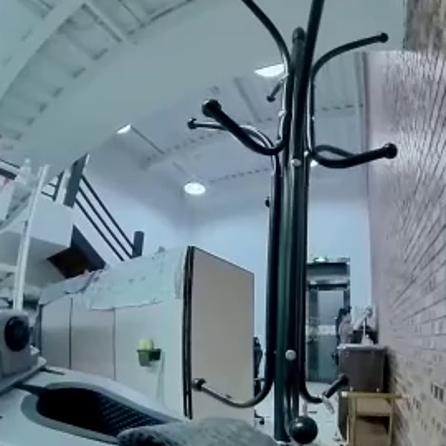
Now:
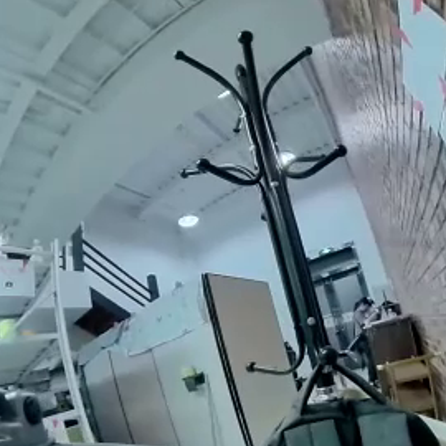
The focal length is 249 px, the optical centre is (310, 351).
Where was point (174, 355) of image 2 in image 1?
[136, 323]
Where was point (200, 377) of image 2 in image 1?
[156, 353]
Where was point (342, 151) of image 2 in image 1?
[389, 151]
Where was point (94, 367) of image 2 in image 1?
[53, 311]
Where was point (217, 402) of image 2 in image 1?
[166, 383]
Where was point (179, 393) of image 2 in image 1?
[130, 364]
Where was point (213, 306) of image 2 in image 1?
[190, 283]
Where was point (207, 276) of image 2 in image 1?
[193, 250]
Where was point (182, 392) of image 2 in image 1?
[134, 364]
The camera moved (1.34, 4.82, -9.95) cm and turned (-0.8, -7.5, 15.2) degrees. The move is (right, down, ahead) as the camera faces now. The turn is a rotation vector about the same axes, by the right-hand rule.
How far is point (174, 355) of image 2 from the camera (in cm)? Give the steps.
Match in image 1: (136, 323)
Lens distortion: too large to triangulate
Estimated depth ≈ 204.3 cm
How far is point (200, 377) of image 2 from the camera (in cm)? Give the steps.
Match in image 1: (156, 353)
Lens distortion: too large to triangulate
Estimated depth ≈ 193.6 cm
